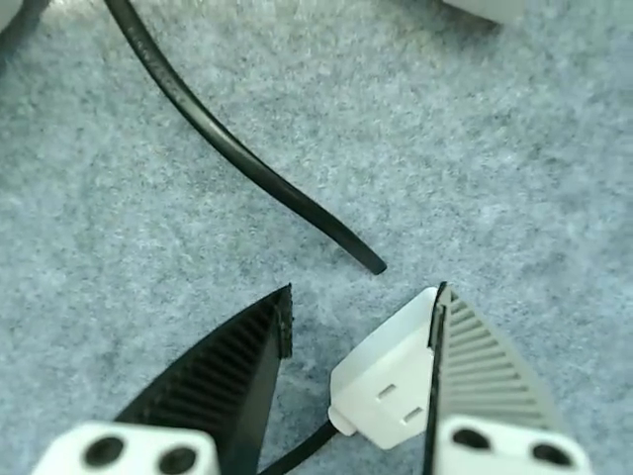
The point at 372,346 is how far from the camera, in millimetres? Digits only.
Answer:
143
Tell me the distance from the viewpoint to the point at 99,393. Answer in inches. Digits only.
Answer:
6.2
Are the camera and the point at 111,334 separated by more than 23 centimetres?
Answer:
no
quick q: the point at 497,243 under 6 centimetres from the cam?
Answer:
no
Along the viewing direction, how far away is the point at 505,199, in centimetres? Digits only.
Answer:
13.8
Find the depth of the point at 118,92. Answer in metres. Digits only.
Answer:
0.127
